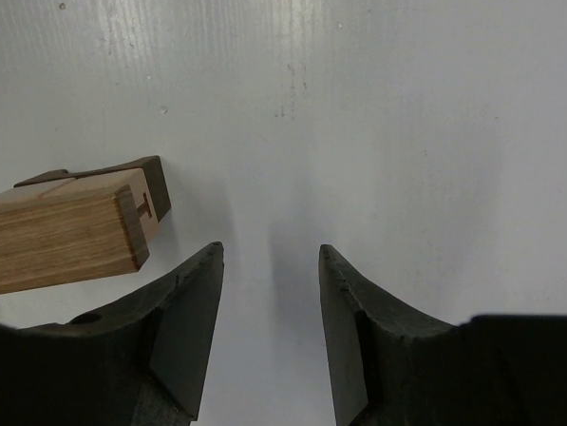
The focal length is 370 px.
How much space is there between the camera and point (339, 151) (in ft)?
0.641

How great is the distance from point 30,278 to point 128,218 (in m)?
0.041

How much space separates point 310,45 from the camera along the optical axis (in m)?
0.178

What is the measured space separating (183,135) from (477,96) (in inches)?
5.96

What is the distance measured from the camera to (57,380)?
0.049 m

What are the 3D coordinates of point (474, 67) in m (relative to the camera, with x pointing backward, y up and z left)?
(-0.184, 0.072, -0.095)

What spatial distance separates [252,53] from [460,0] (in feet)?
0.335

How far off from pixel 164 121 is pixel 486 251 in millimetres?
194

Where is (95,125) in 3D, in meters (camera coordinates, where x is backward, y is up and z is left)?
(-0.187, 0.044, 0.095)

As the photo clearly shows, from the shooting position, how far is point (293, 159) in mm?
196

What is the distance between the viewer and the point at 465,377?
3.6cm

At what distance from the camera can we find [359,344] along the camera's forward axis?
68mm

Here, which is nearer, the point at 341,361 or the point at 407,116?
the point at 341,361

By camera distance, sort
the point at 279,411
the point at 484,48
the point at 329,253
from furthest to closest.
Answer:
the point at 279,411
the point at 484,48
the point at 329,253

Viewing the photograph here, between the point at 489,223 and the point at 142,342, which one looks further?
the point at 489,223

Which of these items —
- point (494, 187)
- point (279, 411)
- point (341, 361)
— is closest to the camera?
point (341, 361)

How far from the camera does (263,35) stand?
17.6 centimetres

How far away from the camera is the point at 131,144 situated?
7.50 inches

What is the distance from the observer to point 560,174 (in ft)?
0.668

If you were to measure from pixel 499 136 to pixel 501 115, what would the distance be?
1.1 cm

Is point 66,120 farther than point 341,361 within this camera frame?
Yes

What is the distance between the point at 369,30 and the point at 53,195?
0.156m

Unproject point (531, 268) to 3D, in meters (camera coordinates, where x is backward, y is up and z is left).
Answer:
(-0.222, -0.033, -0.149)
